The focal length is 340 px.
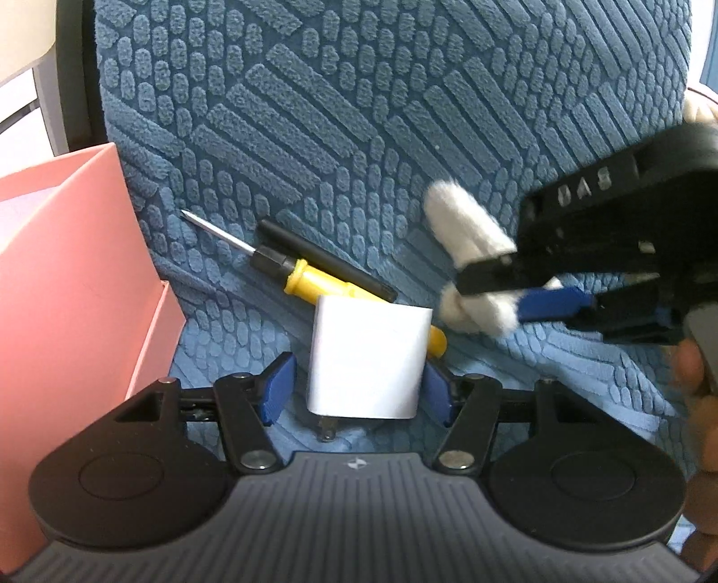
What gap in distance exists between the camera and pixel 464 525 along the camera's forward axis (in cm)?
4.2

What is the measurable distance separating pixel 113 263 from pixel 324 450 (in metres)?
0.129

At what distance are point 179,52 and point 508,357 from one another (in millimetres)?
237

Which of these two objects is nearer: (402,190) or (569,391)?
(569,391)

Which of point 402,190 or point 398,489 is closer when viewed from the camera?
point 398,489

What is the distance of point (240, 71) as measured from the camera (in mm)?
117

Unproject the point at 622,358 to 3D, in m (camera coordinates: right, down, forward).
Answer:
(0.190, 0.056, 0.182)

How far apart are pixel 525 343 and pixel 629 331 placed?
7.5cm

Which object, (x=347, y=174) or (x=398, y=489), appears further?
(x=347, y=174)

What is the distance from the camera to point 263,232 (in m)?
0.165

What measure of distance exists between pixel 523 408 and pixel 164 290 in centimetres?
17.8

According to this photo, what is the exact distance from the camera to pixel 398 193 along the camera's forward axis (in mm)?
166

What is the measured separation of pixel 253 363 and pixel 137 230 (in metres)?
0.094

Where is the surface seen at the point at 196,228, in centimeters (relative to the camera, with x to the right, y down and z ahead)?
(-8.3, -2.7, 15.8)

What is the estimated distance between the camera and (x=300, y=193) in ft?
0.519

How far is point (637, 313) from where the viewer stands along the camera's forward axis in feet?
0.383

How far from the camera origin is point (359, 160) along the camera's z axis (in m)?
0.152

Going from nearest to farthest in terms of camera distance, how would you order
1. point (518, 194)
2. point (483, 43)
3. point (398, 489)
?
point (398, 489)
point (483, 43)
point (518, 194)

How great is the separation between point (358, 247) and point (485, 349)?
0.319 ft

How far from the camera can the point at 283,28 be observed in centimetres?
10.8

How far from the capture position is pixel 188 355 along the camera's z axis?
0.570 feet

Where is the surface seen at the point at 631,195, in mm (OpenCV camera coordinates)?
(74, -23, 66)

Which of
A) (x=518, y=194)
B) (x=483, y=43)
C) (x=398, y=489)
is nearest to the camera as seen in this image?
(x=398, y=489)
